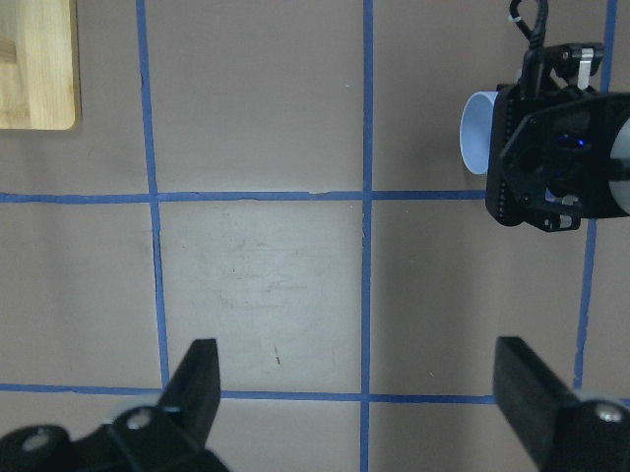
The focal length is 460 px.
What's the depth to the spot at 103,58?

About 493 mm

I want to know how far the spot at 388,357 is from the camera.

About 534 mm

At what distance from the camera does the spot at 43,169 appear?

About 520 mm

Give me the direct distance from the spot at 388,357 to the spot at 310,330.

About 95 mm

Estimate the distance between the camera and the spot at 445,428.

About 545 mm

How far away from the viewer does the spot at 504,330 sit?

About 520 mm

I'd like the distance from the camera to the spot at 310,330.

About 534 mm

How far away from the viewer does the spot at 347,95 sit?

About 484 mm

